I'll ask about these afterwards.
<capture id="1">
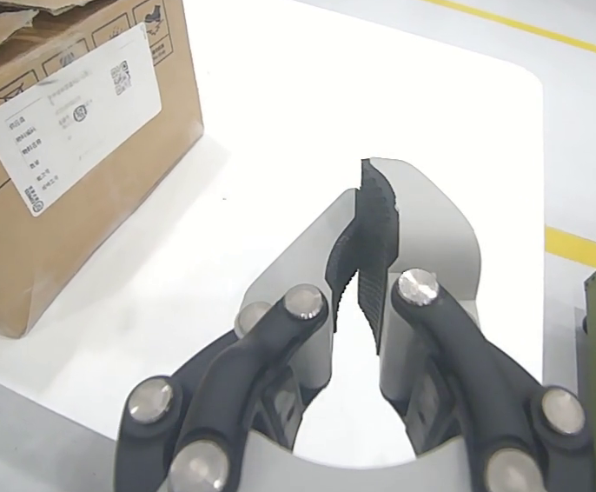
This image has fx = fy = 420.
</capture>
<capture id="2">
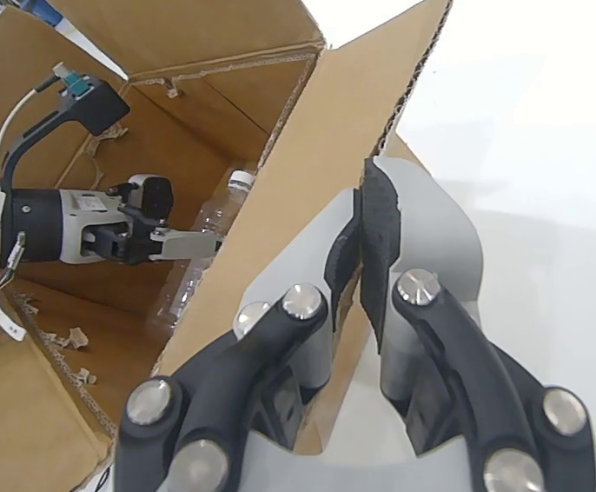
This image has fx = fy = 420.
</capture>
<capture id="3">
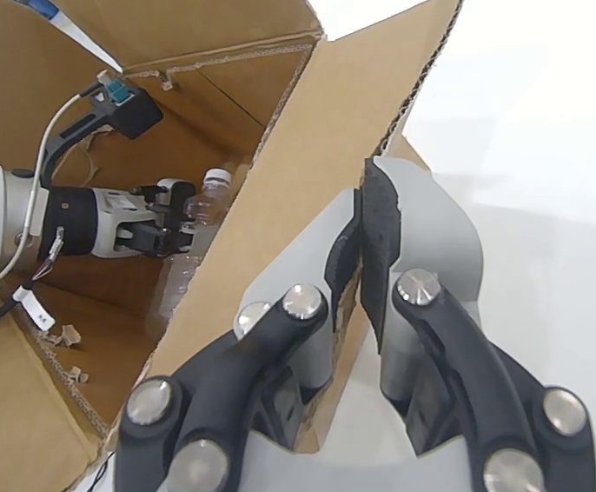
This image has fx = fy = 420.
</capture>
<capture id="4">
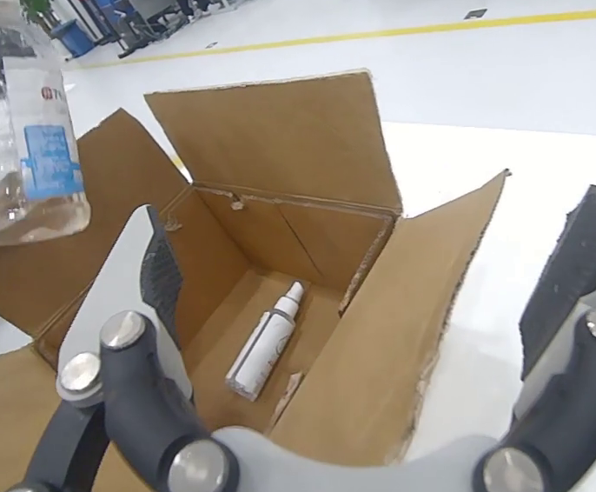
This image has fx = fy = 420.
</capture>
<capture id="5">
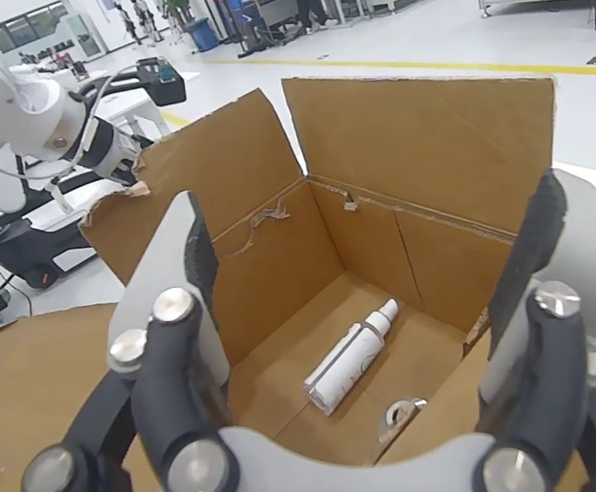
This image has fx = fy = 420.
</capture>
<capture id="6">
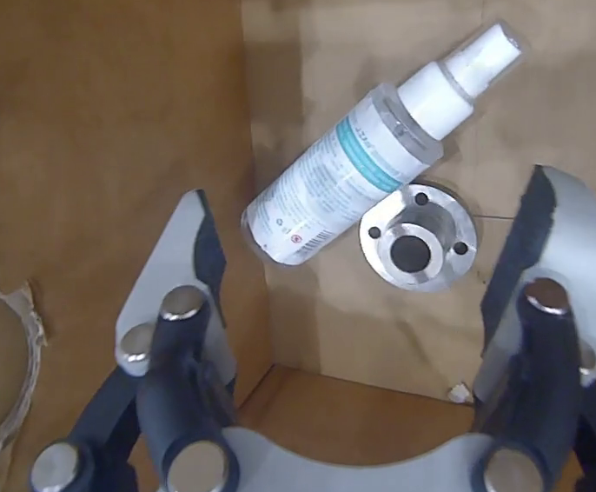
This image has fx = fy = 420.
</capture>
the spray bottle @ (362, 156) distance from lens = 16.7cm
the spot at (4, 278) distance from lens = 12.8cm
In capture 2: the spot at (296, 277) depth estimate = 9.6cm
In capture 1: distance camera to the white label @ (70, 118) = 27.2cm
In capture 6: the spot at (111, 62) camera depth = 14.4cm
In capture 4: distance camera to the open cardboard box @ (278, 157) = 40.2cm
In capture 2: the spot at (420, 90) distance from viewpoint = 39.7cm
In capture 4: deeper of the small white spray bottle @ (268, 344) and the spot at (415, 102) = the spot at (415, 102)
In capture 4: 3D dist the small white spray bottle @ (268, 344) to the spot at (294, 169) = 20.2cm
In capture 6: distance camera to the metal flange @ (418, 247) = 18.2cm
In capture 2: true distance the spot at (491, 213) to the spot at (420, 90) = 16.6cm
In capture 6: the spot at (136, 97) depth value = 15.6cm
